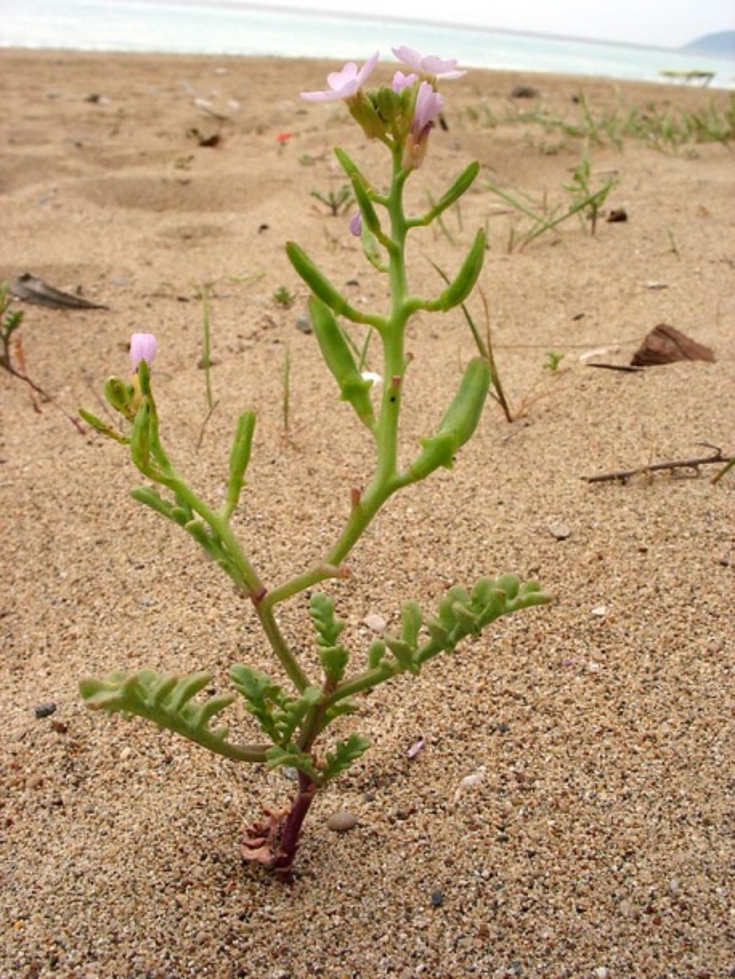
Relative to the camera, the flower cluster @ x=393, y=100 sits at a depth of 9.2 inches.
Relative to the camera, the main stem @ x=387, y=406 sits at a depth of 9.3 inches.
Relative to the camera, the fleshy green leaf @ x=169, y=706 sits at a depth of 8.9 inches.
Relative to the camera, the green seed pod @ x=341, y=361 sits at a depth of 9.4 inches.
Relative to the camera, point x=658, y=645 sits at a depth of 12.4 inches.
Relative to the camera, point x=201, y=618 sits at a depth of 13.0 inches.
